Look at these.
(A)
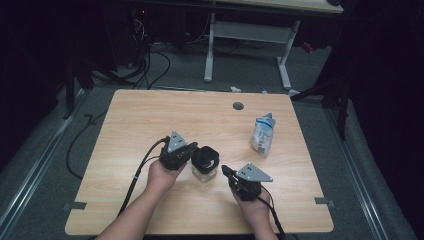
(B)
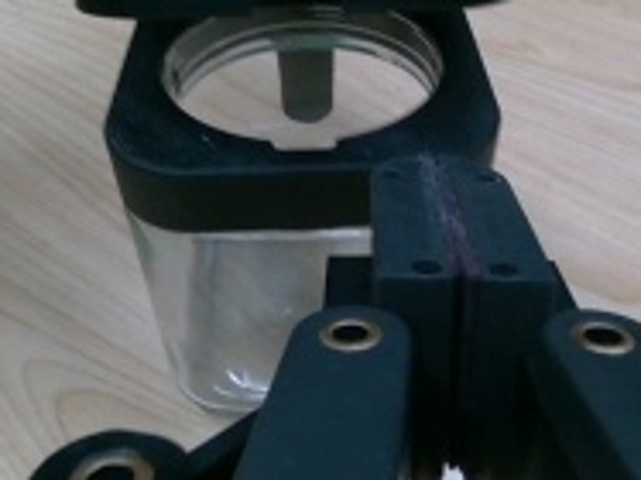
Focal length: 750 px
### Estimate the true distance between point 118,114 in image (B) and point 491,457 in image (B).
roughly 3.6 inches

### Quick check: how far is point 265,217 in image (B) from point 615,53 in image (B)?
roughly 8.9 inches

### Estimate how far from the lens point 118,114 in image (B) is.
roughly 5.4 inches

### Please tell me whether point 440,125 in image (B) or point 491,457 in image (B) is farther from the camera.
point 440,125 in image (B)

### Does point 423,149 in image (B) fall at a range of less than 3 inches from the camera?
no

